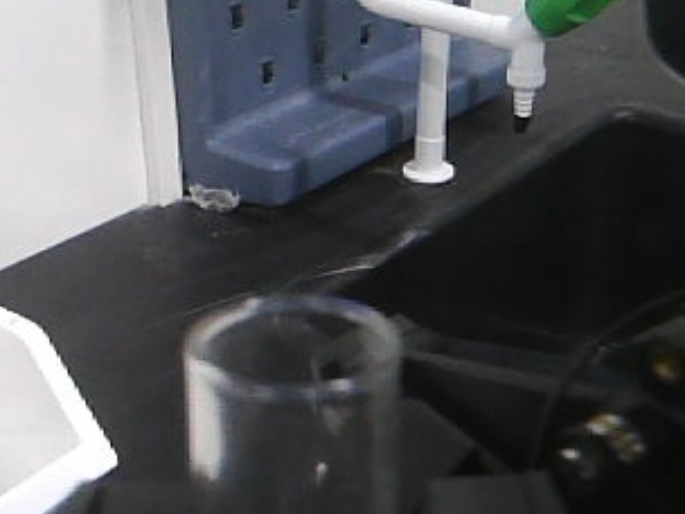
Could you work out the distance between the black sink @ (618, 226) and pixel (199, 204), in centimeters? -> 44.6
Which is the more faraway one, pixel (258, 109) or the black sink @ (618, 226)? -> black sink @ (618, 226)
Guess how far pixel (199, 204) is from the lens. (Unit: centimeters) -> 90.0
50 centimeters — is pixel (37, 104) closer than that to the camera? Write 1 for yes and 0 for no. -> 0
